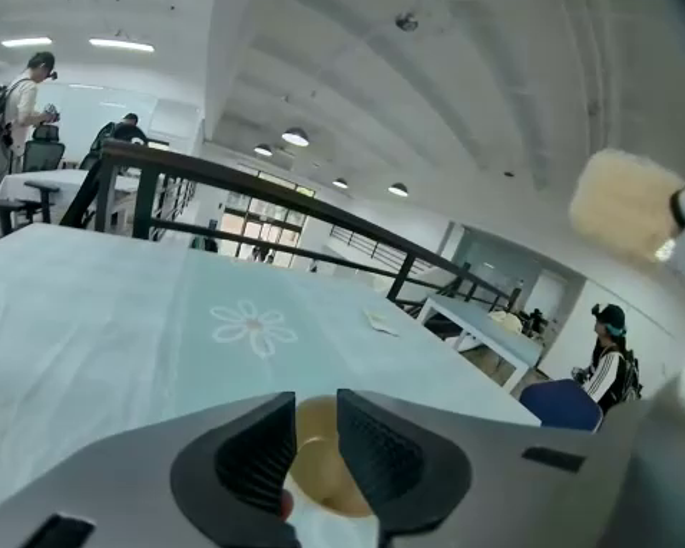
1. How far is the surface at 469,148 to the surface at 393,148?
Approx. 2.07 metres
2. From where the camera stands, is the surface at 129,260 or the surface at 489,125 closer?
The surface at 129,260
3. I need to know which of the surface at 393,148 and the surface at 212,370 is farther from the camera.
The surface at 393,148
